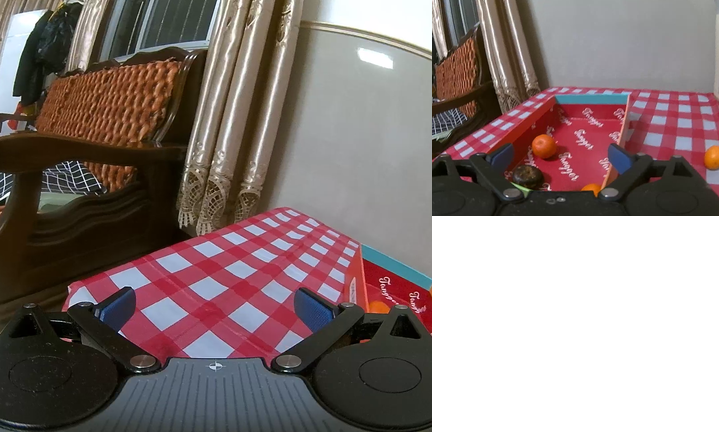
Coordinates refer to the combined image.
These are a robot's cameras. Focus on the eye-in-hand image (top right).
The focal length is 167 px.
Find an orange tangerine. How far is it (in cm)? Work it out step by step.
Position in the image: (544, 146)
Edge pixels: (533, 154), (554, 140)
Size in the image = √((554 - 533)² + (154 - 140)²) = 25 px
Actual size ≈ 4.1 cm
Distance = focal length × actual size / size in the image = 167 × 4.1 / 25 = 27.4 cm
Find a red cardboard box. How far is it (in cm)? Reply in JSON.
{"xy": [543, 115], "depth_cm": 32.7}
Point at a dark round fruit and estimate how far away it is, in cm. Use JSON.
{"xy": [527, 176], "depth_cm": 19.6}
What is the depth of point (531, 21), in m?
0.630
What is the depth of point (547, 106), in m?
0.340
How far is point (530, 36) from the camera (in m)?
0.667
